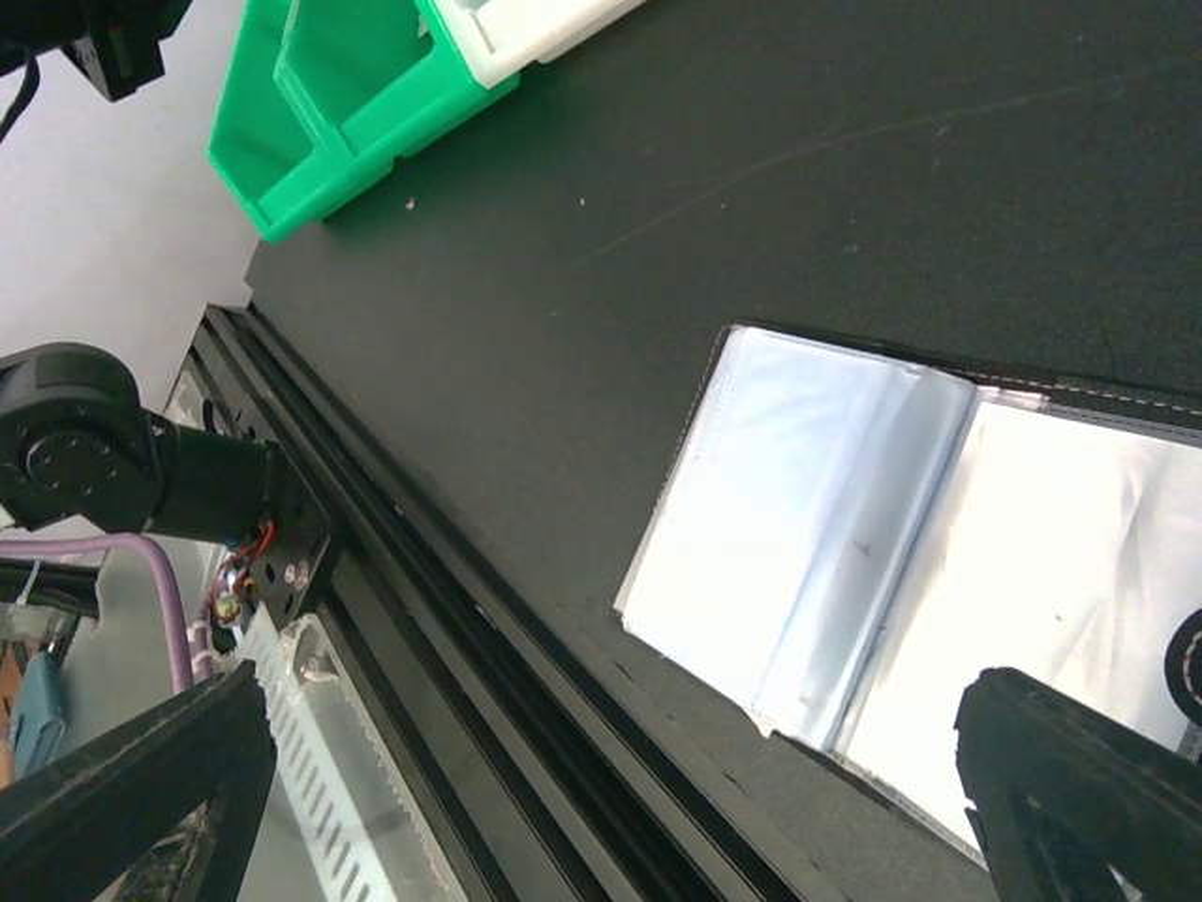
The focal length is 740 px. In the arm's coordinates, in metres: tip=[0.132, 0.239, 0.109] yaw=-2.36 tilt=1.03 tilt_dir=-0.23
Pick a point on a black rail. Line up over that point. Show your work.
Black rail: at (434, 639)
Where the gripper would land: (907, 716)
Offset right in the image ≈ -0.191 m
Offset up in the image ≈ 0.032 m
Image right, in the arm's axes = (cos(yaw), sin(yaw)) = (cos(-2.36), sin(-2.36)) = (-0.710, -0.704)
Image up, in the arm's axes = (-sin(yaw), cos(yaw)) = (0.704, -0.710)
Move = offset right * image right + offset up * image up = -0.191 * (-0.710, -0.704) + 0.032 * (0.704, -0.710) = (0.158, 0.112) m
Goal = tip + move = (0.132, 0.239) + (0.158, 0.112) = (0.290, 0.351) m
Distance to move = sqrt(0.158^2 + 0.112^2) = 0.194 m
Lined up before moving (within 0.02 m)? 0.194 >= 0.02, so no
